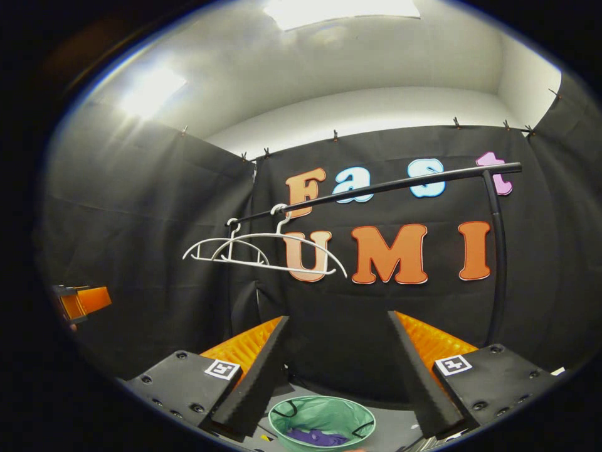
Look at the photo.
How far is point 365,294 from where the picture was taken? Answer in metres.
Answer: About 0.904 metres
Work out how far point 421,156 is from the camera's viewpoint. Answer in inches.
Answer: About 36.2 inches
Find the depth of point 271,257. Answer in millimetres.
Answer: About 1334 millimetres
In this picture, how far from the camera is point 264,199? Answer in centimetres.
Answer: About 148.5 centimetres
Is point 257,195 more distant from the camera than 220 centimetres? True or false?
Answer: False
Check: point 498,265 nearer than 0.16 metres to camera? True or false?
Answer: False
